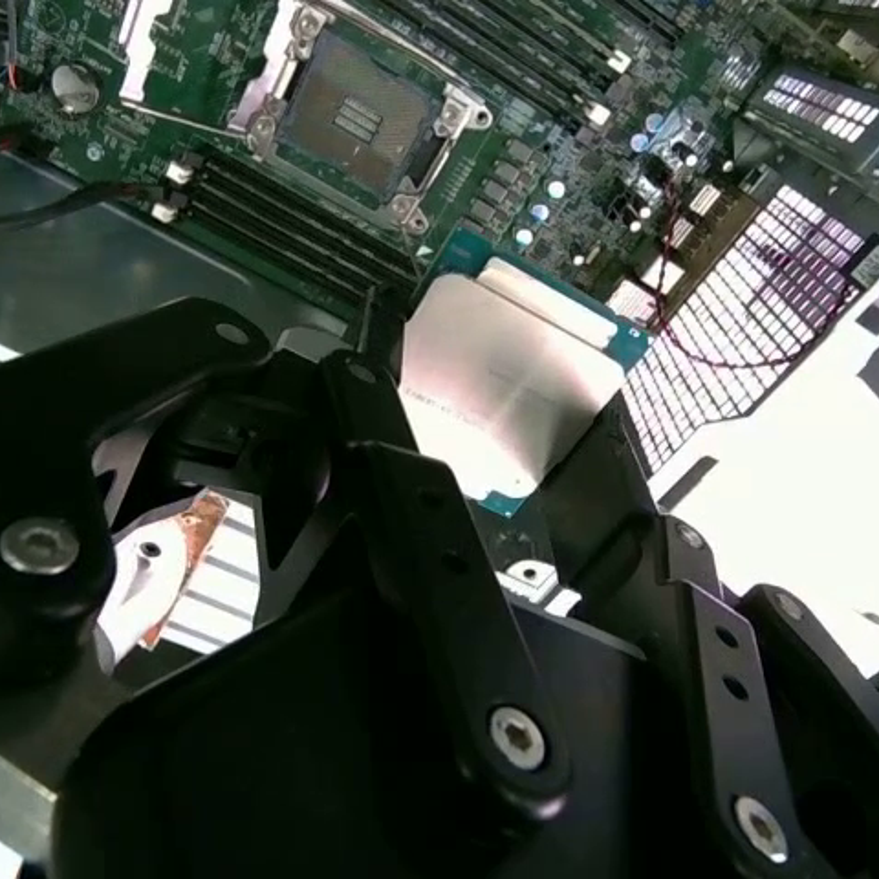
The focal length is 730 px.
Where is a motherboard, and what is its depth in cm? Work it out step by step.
Pixel: (319, 141)
Endpoints: (50, 160), (726, 160)
Size in pixels = 726 - 50 = 676 px
True size ~ 30.9 cm
Depth = focal length * true size / size in pixels = 730 * 30.9 / 676 = 33.4 cm
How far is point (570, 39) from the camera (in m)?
0.298
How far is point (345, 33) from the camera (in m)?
0.300
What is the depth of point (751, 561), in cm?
51.4
